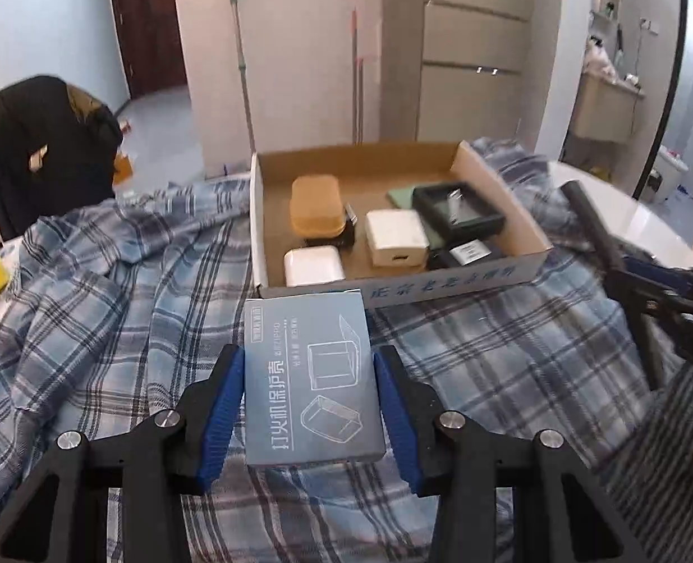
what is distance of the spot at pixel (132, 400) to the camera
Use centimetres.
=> 19.0 centimeters
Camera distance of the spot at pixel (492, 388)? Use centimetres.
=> 21.5 centimeters
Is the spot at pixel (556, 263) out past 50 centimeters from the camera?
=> nope
